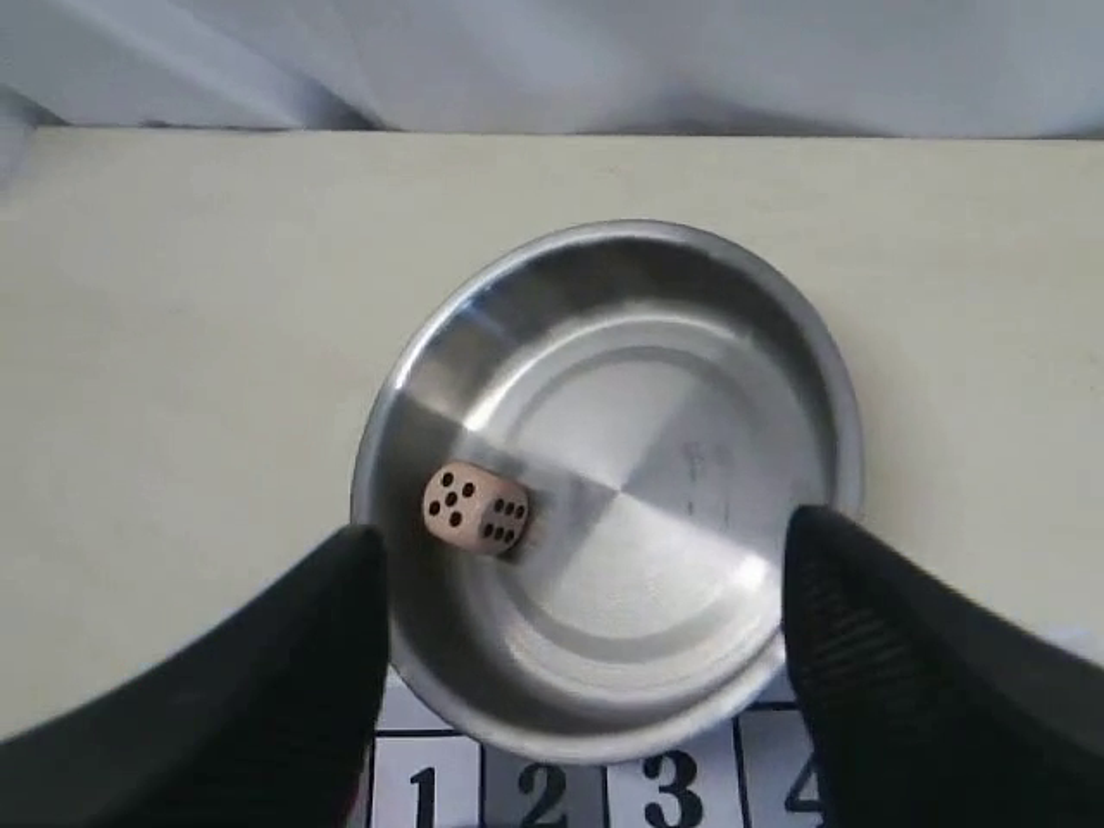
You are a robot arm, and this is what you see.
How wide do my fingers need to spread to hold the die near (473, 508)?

4.0 centimeters

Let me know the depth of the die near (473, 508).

30.4 centimeters

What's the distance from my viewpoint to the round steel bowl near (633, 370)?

32.9 centimeters

